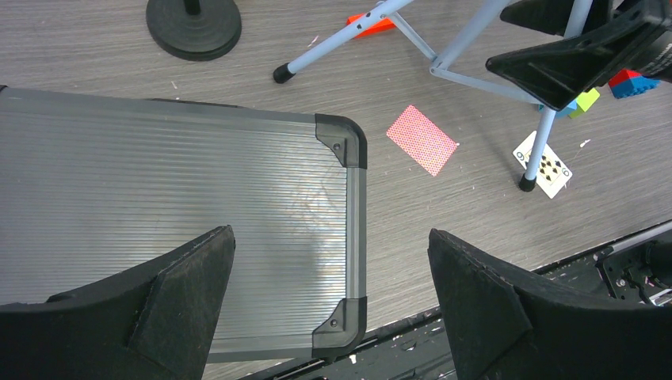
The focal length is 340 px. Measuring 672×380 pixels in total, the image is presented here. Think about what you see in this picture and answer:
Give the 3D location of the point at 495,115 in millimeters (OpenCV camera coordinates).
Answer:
(237, -112, 505)

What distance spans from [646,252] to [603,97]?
25.9 cm

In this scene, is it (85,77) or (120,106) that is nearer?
(120,106)

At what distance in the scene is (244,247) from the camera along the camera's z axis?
27.3 centimetres

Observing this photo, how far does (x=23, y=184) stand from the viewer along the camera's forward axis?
0.798ft

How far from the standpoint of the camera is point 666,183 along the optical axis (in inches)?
22.01

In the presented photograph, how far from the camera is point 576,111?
1.734 feet

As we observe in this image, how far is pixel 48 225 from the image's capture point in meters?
0.244

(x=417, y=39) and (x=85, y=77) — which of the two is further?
(x=417, y=39)

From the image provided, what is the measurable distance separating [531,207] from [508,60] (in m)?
0.251

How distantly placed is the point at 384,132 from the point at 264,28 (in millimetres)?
209

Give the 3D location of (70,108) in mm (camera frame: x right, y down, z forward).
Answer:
(-201, -63, 257)

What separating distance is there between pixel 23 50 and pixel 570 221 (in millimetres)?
720

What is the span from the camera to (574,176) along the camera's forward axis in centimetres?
51.5

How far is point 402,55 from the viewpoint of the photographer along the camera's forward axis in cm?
48.9

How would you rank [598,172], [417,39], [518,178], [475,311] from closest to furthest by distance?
[475,311] → [417,39] → [518,178] → [598,172]

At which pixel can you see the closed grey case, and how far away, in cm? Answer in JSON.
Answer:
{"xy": [158, 182], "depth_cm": 26.4}

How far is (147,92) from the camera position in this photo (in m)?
0.391
